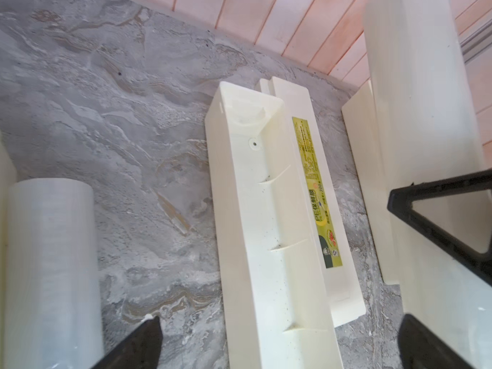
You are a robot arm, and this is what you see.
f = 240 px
What is the Euclidean distance from the gripper fingertips to the held roll at (420, 136)? A rough figure will do. Reply in plain English.
Measured at the fingertips, my distance to the held roll at (420, 136) is 6 in.
Is the yellow-green label strip at (315, 192) left or right of the gripper, and by how much? A rough figure will do. Reply in plain English.
The left/right displacement of the yellow-green label strip at (315, 192) relative to the tool tip is 2 in to the right.
Along the gripper's pointing direction, how far is the fingertip plane from the yellow-green label strip at (315, 192)? A rough figure will do. Reply in plain English.
Ignoring sideways offset, the yellow-green label strip at (315, 192) is ahead of the fingertips along the approach axis by 9 in.
